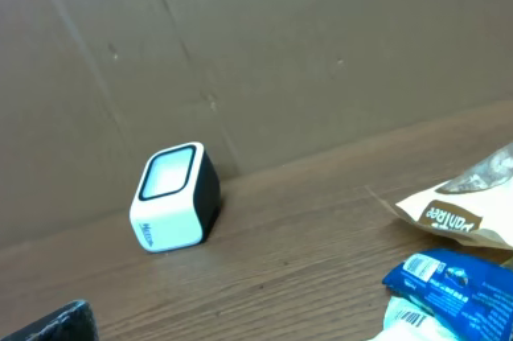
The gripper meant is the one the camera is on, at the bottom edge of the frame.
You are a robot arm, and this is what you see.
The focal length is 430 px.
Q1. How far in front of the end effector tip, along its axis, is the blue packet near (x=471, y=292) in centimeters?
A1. 12.9 centimeters

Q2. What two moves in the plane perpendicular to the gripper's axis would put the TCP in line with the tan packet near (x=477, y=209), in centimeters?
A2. right by 13.6 centimeters, then down by 9.8 centimeters

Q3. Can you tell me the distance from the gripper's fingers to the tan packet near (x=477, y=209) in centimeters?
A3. 27.7 centimeters

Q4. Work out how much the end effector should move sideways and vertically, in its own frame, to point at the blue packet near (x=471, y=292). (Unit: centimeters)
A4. right by 10.0 centimeters, then down by 10.2 centimeters

